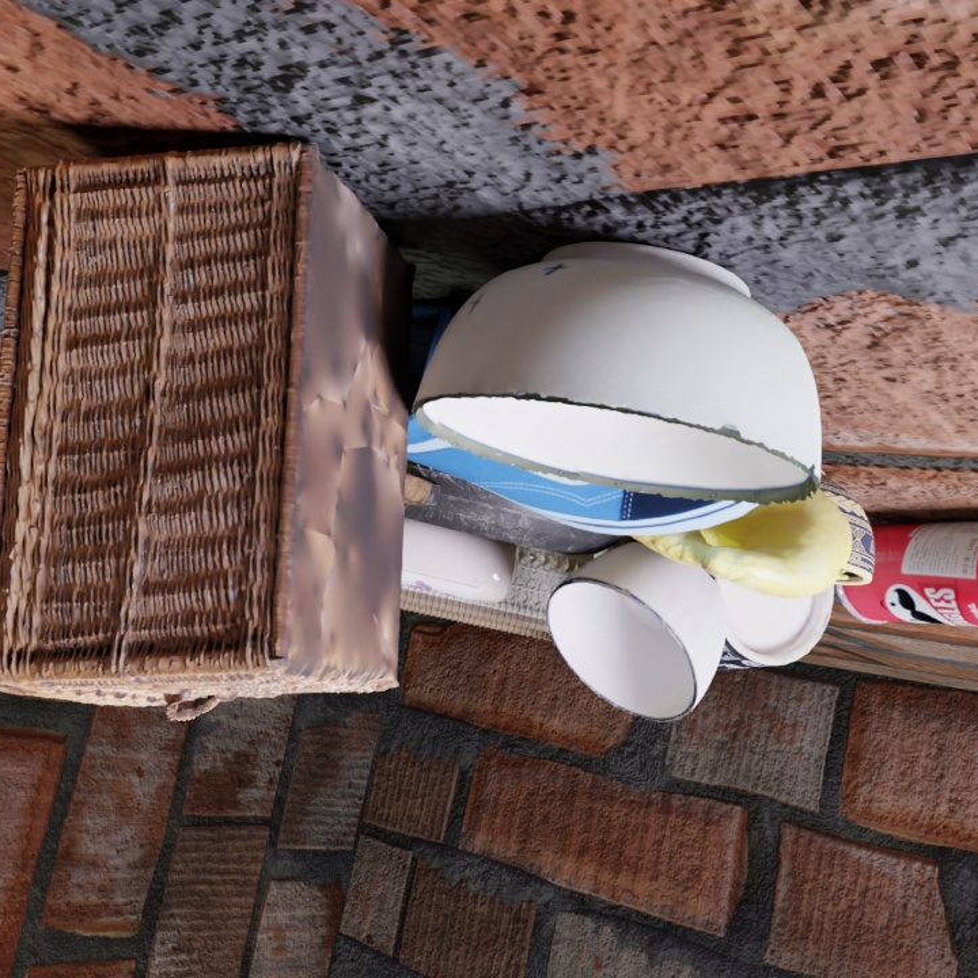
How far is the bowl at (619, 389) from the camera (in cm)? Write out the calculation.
Opposite edges: (423, 373), (822, 450)
Physical size ≈ 15.5 cm
Size in the image = √((822 - 423)² + (450 - 373)²) = 406 px
Focal length ≈ 1250 px
Distance from the camera = focal length · physical size / size in the image = 1250 · 15.5 / 406 = 47.7 cm
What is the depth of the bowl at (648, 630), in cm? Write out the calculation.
Opposite edges: (547, 628), (727, 628)
Physical size ≈ 11.6 cm
Size in the image = 727 - 547 = 180 px
Distance from the camera = focal length · physical size / size in the image = 1250 · 11.6 / 180 = 80.6 cm
